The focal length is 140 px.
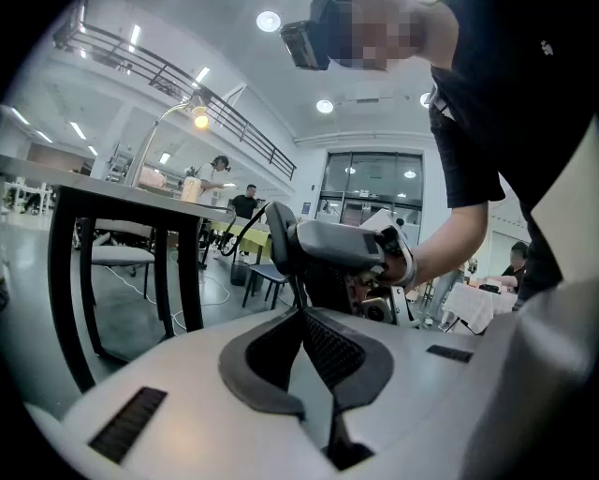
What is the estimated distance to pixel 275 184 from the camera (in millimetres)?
4518

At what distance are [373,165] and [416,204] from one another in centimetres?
194.9

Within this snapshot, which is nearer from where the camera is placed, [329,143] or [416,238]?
[416,238]

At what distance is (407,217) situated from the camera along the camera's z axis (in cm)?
373.6

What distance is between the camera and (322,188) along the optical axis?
5066 millimetres

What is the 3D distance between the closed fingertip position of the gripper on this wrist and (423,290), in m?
4.075

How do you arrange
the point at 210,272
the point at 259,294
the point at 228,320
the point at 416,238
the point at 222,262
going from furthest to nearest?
the point at 416,238 → the point at 222,262 → the point at 210,272 → the point at 259,294 → the point at 228,320

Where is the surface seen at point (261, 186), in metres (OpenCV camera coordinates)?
(-1.415, -2.006, 4.990)

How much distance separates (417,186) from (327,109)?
3697mm

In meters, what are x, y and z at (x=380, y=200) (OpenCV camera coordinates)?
(2.578, -1.276, 4.097)

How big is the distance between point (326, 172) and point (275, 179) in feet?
6.503

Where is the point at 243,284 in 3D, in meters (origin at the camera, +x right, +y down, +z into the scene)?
(-0.700, 0.558, 1.670)

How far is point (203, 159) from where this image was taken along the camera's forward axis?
124.52 inches

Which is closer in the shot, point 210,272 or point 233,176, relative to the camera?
point 210,272

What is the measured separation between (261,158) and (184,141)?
2.033 m

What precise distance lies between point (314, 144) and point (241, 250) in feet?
16.286

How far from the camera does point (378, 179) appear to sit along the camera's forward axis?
4207 mm

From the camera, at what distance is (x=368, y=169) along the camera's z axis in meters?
4.384

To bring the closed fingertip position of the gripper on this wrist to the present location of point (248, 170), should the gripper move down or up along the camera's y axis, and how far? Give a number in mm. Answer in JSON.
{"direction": "up", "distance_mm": 2002}

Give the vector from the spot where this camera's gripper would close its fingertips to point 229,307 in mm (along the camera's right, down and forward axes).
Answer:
(-639, 552, 1028)

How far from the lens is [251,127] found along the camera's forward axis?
10.767 ft

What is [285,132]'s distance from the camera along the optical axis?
180.24 inches

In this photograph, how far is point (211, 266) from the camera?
200.3 centimetres

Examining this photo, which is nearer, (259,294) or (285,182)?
(259,294)

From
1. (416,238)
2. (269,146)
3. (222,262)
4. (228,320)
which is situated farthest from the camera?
(269,146)

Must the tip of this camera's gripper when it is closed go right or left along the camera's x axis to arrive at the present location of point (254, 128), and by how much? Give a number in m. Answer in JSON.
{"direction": "left", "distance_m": 1.314}

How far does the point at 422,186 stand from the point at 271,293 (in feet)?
17.075
